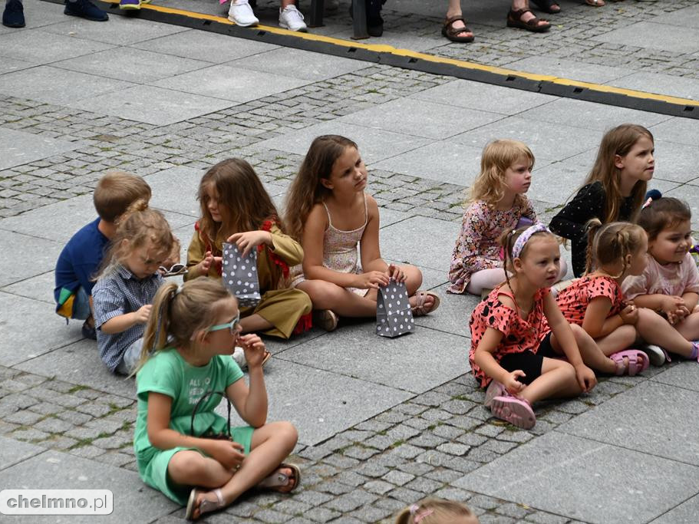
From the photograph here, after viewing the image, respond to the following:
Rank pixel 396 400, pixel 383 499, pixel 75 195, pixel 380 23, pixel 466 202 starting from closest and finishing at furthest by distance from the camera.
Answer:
pixel 383 499 → pixel 396 400 → pixel 466 202 → pixel 75 195 → pixel 380 23

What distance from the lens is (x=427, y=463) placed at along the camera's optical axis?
32.8 ft

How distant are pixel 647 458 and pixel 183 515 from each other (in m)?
2.06

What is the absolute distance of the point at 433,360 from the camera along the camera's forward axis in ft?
39.5

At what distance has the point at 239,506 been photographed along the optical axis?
366 inches

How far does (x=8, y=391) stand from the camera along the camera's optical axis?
36.8 feet

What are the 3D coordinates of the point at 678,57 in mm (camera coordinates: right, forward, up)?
(3157, 23778, 1965)

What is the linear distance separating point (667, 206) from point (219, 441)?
3.77 metres

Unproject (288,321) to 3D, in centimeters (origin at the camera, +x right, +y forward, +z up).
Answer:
(-30, 1236, -29)

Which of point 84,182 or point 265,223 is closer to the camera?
point 265,223

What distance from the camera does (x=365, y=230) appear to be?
1301 centimetres

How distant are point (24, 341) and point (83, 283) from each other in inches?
21.0

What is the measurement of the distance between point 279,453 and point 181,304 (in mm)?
704

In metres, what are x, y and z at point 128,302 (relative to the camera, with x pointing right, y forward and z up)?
(-1.01, 11.35, -0.19)

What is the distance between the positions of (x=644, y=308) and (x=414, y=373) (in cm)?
120

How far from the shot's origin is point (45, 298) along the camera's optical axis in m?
13.2

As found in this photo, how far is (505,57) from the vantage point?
23.6m

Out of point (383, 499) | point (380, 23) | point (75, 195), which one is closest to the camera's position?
point (383, 499)

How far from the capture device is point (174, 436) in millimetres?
9079

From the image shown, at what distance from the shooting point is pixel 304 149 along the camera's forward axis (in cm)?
1817

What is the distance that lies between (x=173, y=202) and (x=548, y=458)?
640 centimetres

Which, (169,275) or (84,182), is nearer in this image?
(169,275)
